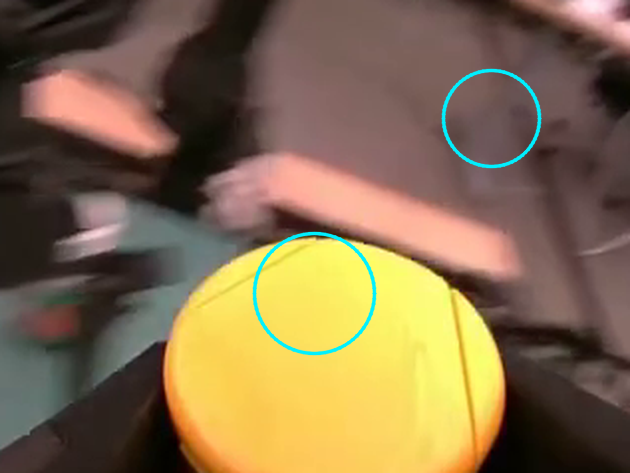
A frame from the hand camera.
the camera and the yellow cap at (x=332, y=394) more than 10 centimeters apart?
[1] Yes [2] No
2
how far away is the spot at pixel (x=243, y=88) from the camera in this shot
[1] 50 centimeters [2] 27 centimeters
1
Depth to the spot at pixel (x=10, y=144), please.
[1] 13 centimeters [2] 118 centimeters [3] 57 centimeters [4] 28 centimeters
4
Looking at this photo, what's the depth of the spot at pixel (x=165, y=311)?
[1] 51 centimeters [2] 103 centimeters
1
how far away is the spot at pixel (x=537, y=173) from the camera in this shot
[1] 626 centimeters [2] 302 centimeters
2
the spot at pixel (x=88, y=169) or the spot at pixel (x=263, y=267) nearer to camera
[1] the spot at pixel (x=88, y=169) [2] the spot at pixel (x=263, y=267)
2
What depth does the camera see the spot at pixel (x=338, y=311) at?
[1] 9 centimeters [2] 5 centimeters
1
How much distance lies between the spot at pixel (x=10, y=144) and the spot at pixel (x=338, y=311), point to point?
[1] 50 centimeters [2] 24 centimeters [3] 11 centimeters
2
